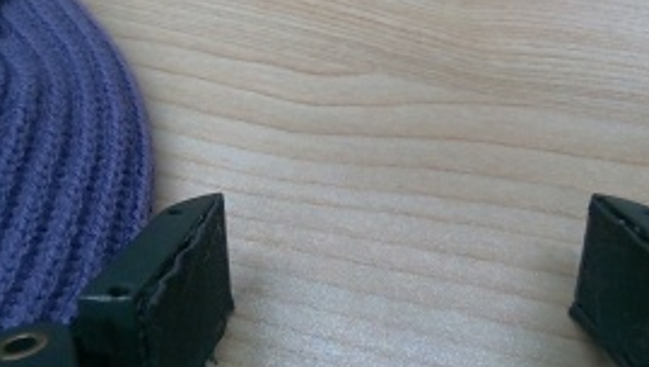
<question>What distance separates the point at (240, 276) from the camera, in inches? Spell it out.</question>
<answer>Four inches.</answer>
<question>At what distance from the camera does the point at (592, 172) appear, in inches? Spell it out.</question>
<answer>Five inches.</answer>
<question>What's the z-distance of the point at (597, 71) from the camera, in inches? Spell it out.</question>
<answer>Five inches.</answer>
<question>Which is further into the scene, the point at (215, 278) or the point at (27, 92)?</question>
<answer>The point at (27, 92).</answer>
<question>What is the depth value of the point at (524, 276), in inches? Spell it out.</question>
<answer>Four inches.</answer>
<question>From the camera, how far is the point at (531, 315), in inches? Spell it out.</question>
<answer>Four inches.</answer>
